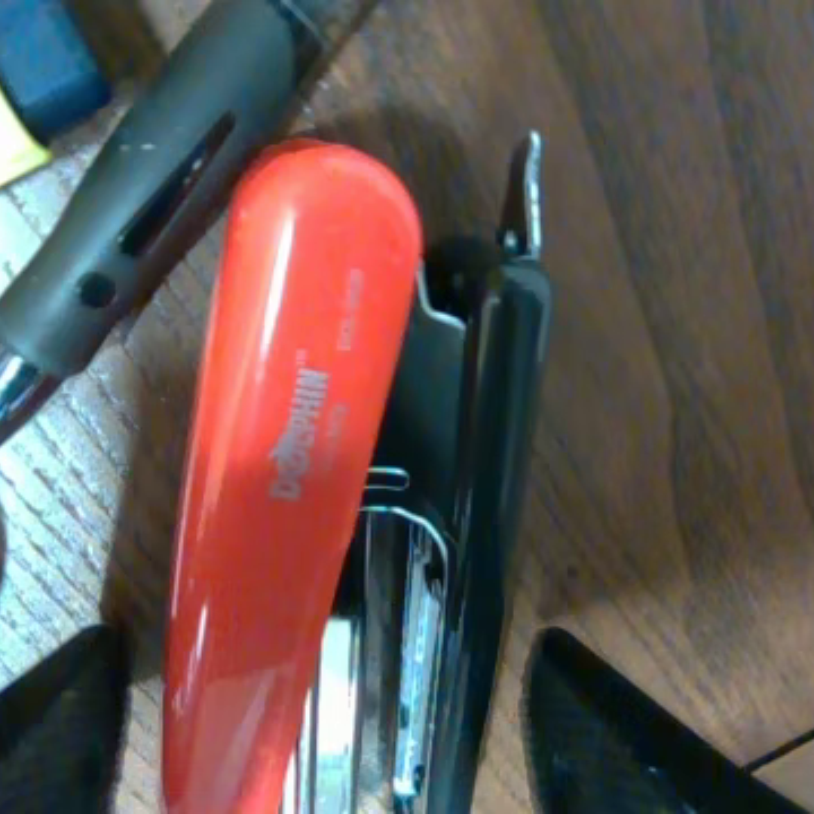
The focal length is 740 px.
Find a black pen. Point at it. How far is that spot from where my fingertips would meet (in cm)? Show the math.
Where the fingertips would meet: pixel (311, 667), depth ~ 9.5 cm
Black pen: pixel (211, 111), depth ~ 6.6 cm
Ahead = object depth - fingertip depth = 6.6 - 9.5 = -2.9 cm
Right of the fingertips ~ -0.9 cm
Down from the fingertips ~ -6.0 cm
Total distance = sqrt(ahead**2 + right**2 + down**2) = sqrt((-2.9)**2 + (-0.9)**2 + (-6.0)**2) = 6.7 cm
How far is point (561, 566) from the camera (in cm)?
10.3
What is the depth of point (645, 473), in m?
0.099
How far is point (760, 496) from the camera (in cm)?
10.3
